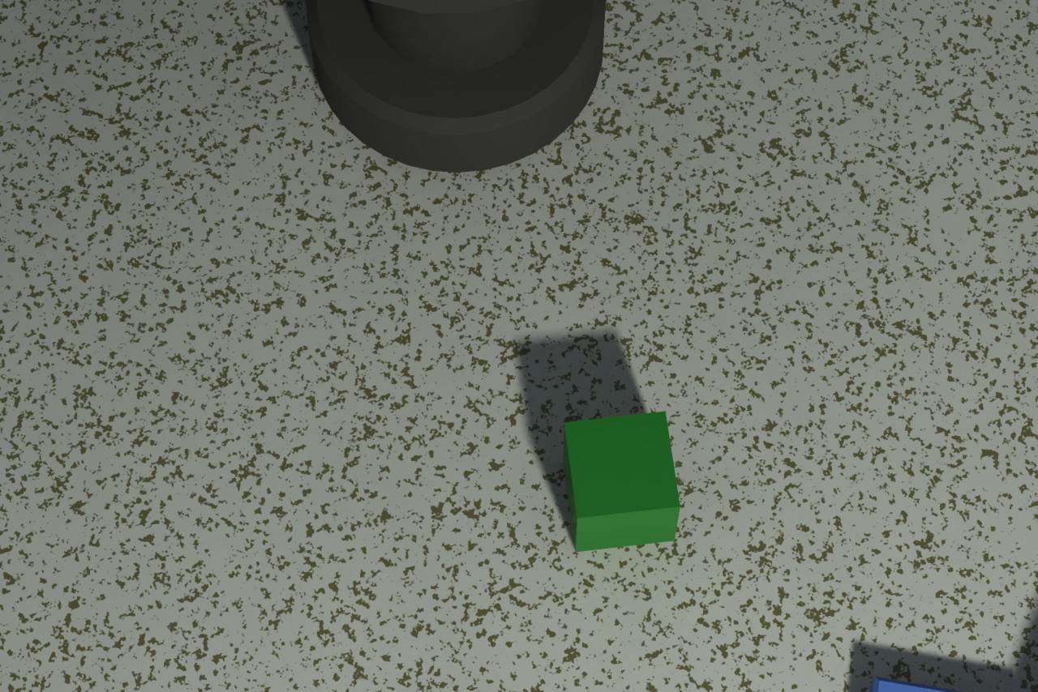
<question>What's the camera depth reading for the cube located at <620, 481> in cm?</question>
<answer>around 76.7 cm</answer>
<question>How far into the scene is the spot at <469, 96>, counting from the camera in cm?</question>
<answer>around 81.9 cm</answer>
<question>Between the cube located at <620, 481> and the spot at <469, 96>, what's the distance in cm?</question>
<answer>around 14.4 cm</answer>
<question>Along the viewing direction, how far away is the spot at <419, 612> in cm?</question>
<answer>around 78.4 cm</answer>
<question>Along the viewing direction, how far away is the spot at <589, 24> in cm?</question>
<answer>around 83.0 cm</answer>
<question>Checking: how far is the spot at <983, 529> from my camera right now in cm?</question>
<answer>around 79.4 cm</answer>
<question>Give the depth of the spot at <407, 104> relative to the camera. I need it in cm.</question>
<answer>around 81.8 cm</answer>
